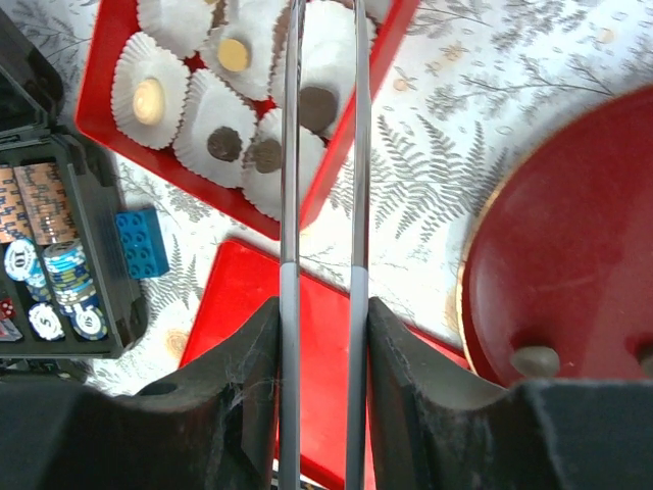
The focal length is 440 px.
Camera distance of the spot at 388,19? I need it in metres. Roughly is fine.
0.27

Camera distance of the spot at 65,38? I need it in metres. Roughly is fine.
0.40

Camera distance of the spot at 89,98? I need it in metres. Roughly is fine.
0.35

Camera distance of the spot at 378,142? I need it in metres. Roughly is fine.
0.35

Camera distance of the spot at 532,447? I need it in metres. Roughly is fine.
0.03

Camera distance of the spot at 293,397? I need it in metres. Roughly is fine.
0.12

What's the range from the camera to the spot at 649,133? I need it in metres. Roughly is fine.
0.29

